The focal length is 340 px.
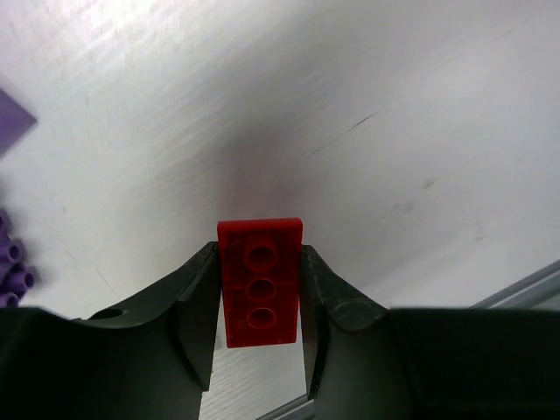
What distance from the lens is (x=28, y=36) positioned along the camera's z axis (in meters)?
0.121

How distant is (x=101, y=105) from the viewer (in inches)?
5.32

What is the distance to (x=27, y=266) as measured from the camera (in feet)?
0.534

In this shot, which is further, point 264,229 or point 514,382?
point 264,229

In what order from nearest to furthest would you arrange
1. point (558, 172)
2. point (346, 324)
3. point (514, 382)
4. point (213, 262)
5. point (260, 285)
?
point (514, 382)
point (346, 324)
point (213, 262)
point (260, 285)
point (558, 172)

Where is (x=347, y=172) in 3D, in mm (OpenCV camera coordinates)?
(36, -20, 165)

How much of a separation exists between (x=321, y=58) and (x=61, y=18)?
0.317 ft

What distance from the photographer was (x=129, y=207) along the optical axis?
15.7 cm

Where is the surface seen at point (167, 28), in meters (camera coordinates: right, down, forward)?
(-0.039, -0.069, 0.126)

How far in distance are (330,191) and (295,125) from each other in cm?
3.8

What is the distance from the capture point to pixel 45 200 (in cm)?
14.9

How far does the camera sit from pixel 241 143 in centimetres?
15.1

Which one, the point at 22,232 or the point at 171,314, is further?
the point at 22,232

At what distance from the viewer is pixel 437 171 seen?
173 millimetres

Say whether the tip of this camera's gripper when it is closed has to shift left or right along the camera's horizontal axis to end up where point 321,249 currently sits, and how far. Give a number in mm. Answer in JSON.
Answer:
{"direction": "right", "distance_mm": 31}

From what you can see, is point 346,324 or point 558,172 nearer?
point 346,324

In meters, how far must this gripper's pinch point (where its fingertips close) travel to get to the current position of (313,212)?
0.039

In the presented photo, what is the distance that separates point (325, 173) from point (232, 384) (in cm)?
15.5

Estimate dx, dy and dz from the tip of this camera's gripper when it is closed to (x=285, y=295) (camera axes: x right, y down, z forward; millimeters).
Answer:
(11, 18, -3)

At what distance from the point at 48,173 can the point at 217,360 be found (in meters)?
0.142

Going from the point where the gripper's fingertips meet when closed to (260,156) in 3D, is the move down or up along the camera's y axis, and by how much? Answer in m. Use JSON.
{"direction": "up", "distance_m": 0.042}

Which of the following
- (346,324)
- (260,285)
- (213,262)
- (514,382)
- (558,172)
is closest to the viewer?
(514,382)

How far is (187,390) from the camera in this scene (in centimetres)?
8.7

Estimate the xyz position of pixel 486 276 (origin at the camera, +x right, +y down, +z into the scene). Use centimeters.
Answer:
(13.5, 4.0, 21.5)

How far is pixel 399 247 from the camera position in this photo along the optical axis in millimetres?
192

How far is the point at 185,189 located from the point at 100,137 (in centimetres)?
4.1

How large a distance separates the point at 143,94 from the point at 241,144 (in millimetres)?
44
